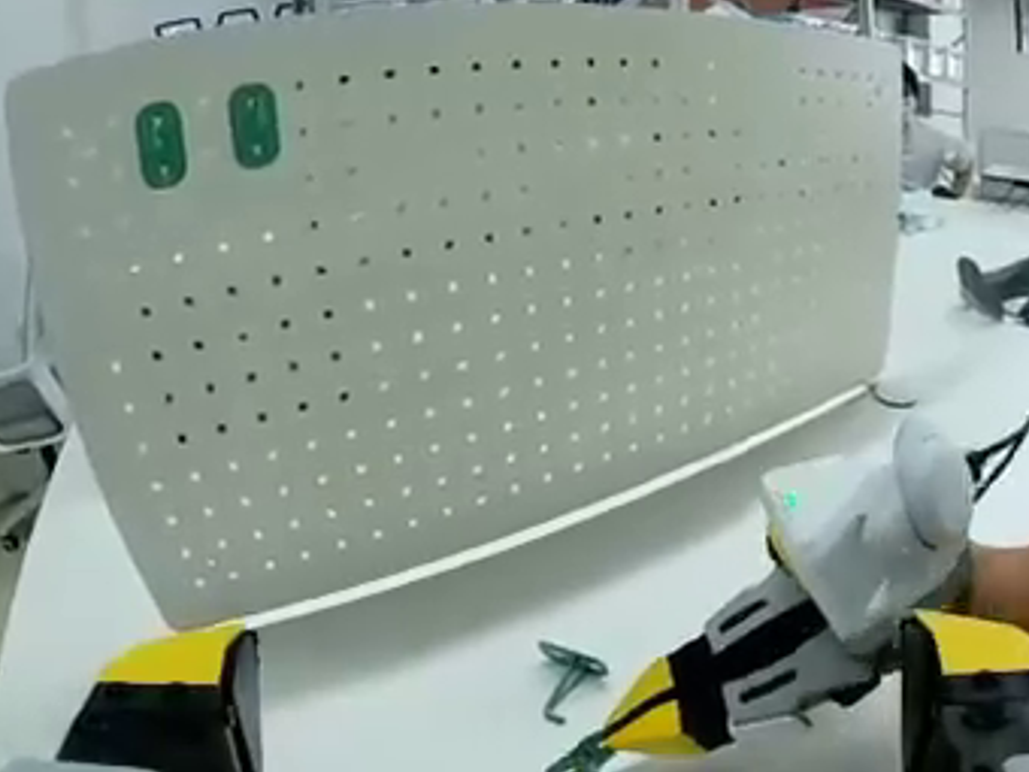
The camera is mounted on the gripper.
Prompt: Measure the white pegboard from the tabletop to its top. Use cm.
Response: 35.7cm

